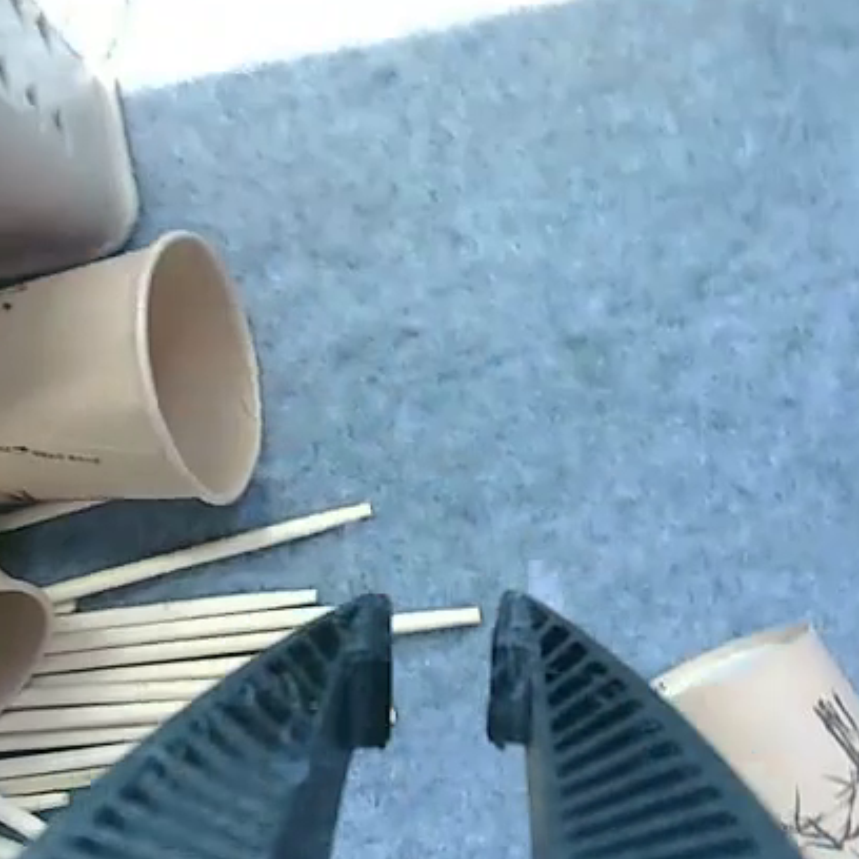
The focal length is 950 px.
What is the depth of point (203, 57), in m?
0.298
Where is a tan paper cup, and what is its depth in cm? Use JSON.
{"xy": [102, 380], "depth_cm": 22.4}
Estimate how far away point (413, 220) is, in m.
0.294
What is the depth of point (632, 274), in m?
0.291
